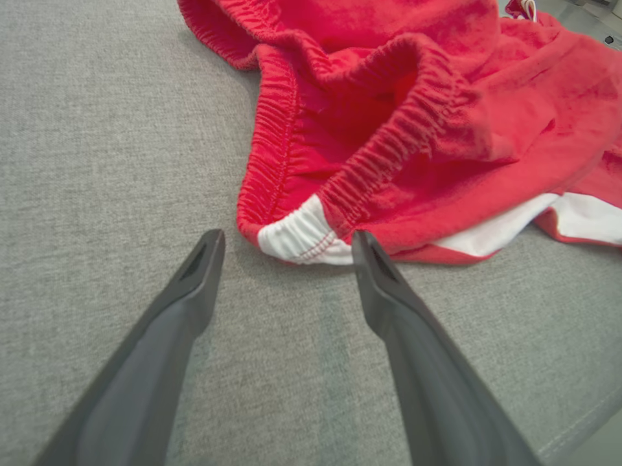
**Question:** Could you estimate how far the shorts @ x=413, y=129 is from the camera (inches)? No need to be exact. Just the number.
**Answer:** 4

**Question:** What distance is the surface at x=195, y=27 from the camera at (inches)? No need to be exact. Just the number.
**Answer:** 6

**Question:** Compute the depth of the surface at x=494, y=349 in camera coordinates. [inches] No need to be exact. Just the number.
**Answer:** 6

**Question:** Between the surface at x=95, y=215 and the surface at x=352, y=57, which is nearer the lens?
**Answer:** surface at x=95, y=215

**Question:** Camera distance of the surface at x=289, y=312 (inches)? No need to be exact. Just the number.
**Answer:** 4

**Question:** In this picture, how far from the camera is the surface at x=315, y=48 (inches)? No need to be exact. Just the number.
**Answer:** 5

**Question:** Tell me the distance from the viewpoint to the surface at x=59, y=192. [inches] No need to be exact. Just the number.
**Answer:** 4

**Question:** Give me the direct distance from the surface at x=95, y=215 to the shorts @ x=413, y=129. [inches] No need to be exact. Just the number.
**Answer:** 4

